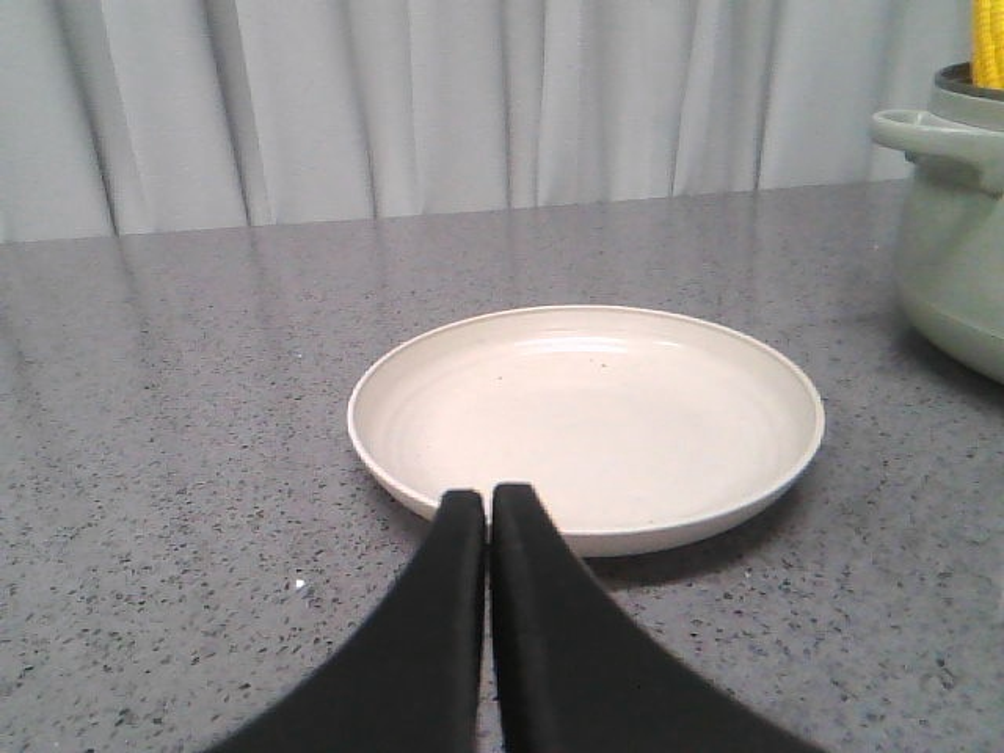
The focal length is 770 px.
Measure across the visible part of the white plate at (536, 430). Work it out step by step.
Real size ≈ 18.4 cm
Edge pixels: (349, 430), (822, 430)
Size in pixels = 822 - 349 = 473 px
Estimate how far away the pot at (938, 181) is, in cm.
36.7
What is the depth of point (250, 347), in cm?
47.4
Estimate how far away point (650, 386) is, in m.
0.379
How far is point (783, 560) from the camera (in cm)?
27.1
